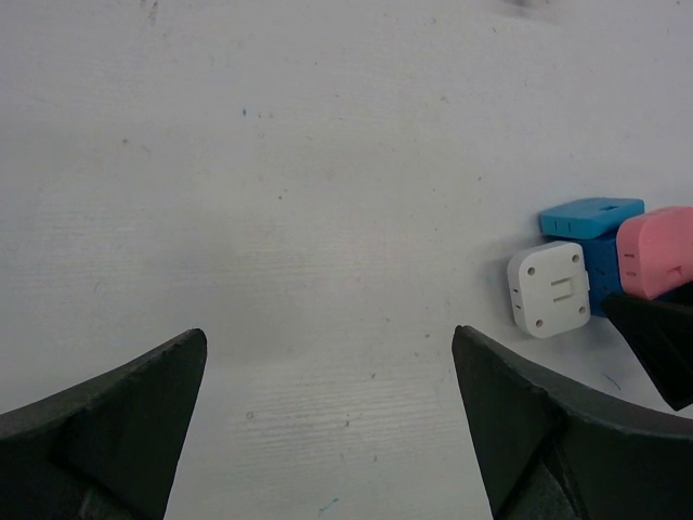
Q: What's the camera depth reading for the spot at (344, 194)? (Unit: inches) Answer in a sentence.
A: The spot at (344, 194) has a depth from the camera of 11.8in.
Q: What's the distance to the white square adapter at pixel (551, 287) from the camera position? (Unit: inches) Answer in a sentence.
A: The distance from the camera to the white square adapter at pixel (551, 287) is 11.9in.
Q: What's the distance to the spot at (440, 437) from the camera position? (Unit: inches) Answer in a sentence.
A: The spot at (440, 437) appears at a camera distance of 11.9in.
